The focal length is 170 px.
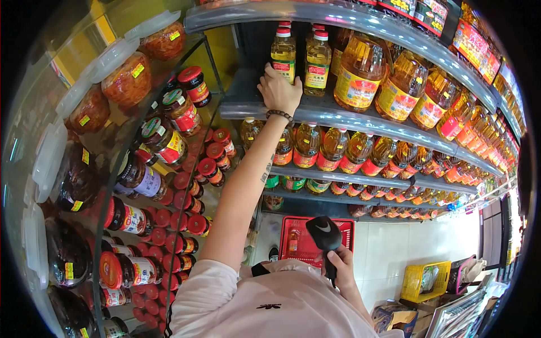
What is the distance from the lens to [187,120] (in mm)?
352

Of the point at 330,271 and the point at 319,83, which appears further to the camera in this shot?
the point at 319,83

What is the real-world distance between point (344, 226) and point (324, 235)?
2.870 ft

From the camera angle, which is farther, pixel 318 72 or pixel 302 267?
pixel 302 267

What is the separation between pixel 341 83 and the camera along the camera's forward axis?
378 millimetres

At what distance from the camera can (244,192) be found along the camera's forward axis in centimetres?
34.3

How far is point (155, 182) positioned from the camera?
0.991ft

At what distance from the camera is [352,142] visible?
626mm

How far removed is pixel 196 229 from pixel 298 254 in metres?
0.933

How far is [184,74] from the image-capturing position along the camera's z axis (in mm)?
353

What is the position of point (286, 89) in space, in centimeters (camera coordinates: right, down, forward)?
(4.4, -21.1, 38.5)

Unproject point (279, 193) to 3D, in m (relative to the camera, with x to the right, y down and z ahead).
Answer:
(0.083, 0.129, 1.234)

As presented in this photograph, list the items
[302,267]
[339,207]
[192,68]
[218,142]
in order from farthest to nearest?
1. [339,207]
2. [218,142]
3. [302,267]
4. [192,68]

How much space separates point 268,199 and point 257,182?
1.034 meters

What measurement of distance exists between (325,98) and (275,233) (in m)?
1.443

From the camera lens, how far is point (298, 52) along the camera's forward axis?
450 millimetres

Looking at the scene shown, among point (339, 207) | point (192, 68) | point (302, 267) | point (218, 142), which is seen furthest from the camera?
point (339, 207)

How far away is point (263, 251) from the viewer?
154.6cm

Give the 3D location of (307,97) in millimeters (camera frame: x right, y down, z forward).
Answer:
(113, -226, 455)

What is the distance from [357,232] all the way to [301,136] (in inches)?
64.45

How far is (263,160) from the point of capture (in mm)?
368

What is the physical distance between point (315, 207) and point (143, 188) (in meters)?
1.521

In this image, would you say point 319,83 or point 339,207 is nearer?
point 319,83
